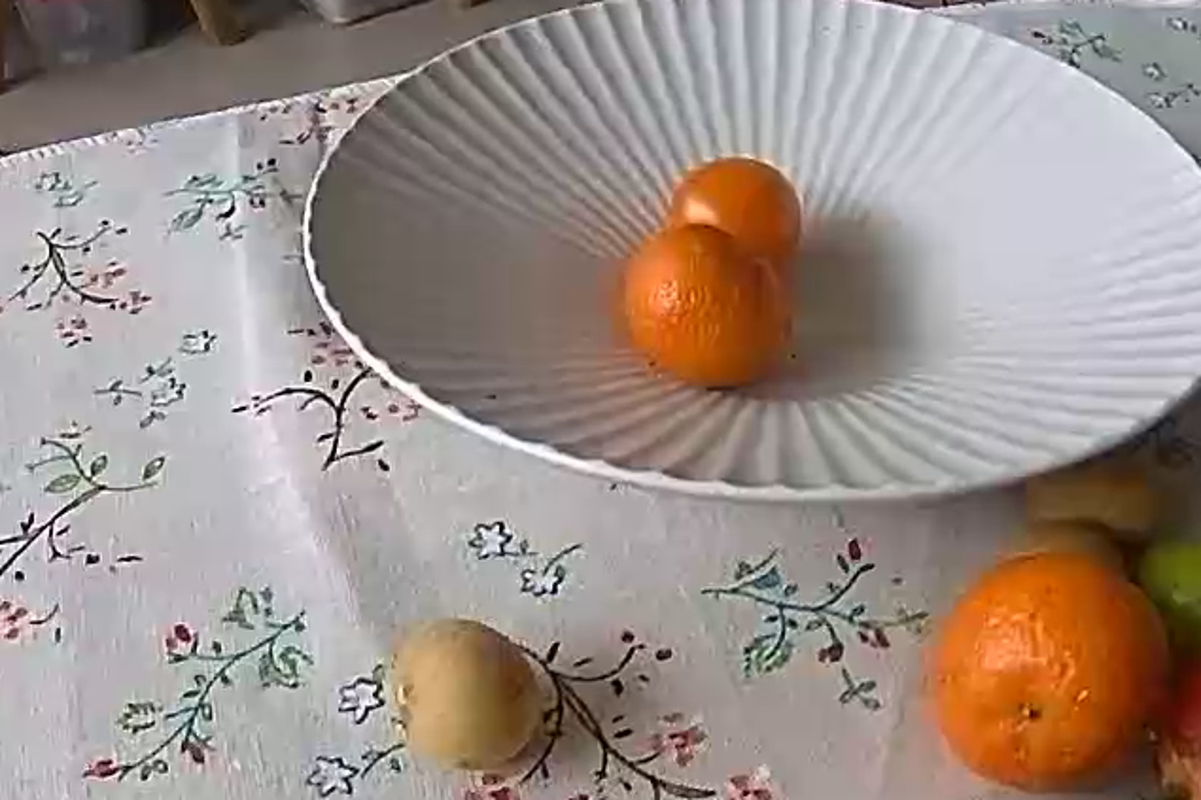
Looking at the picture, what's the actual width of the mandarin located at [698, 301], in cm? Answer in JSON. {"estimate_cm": 3.5}
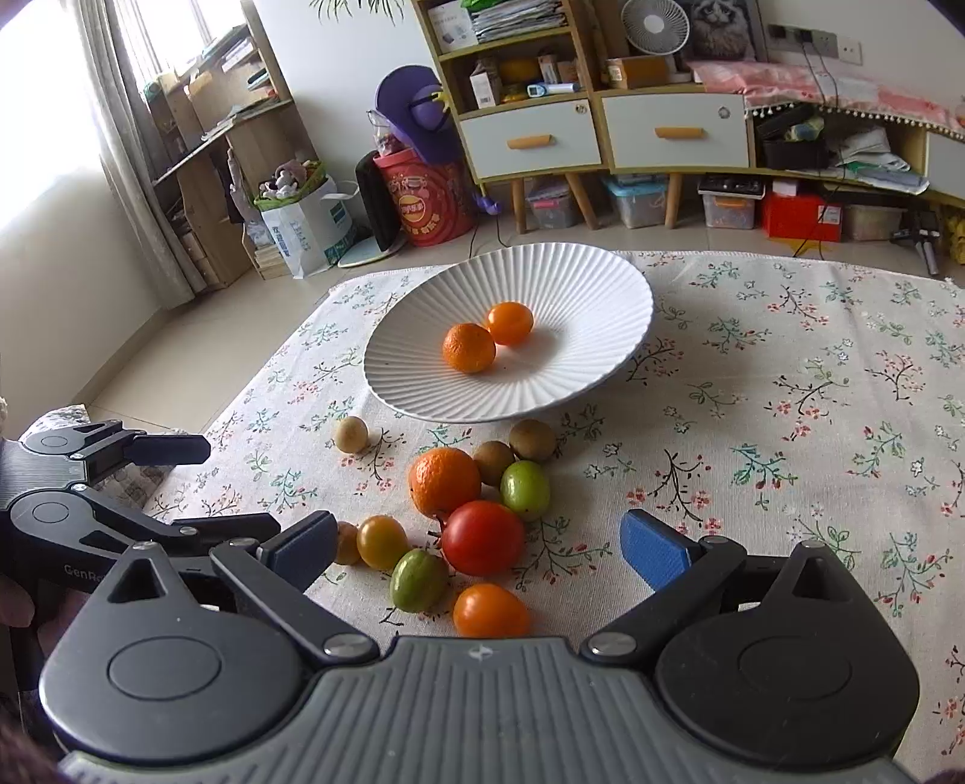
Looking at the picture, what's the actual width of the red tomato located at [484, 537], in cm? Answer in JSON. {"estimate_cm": 3.9}
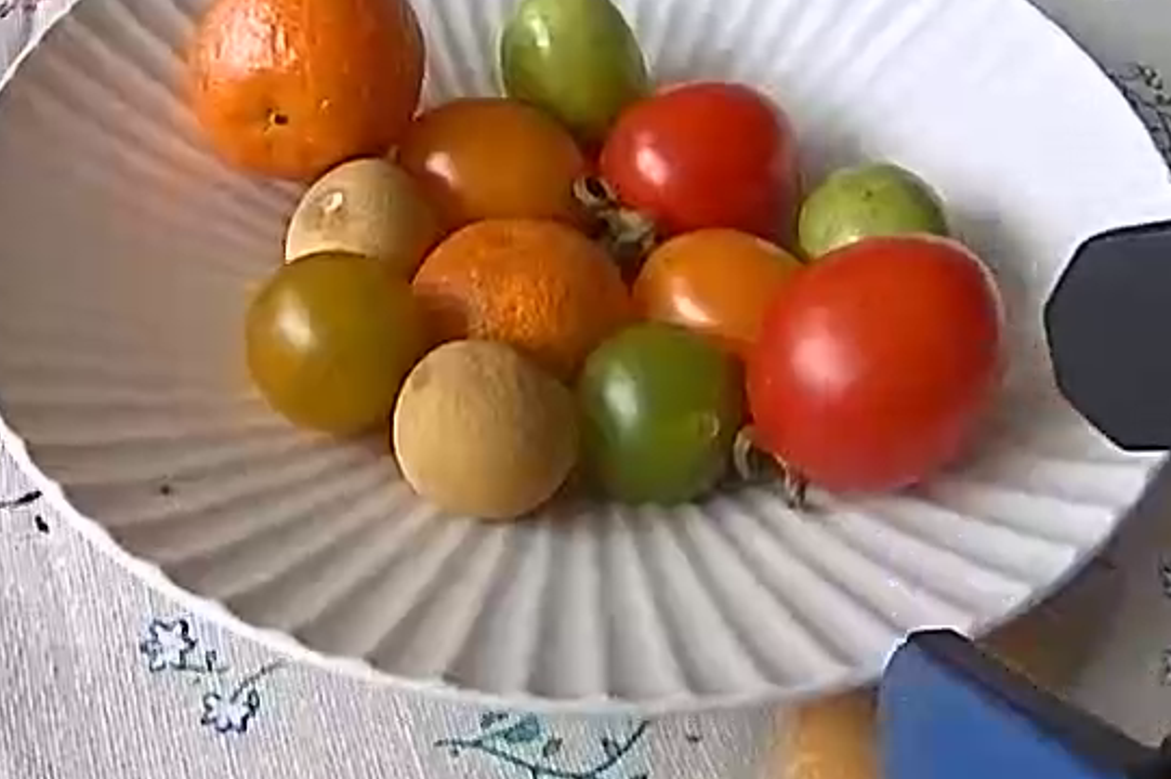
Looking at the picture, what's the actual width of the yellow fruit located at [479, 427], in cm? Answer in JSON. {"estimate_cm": 2.7}
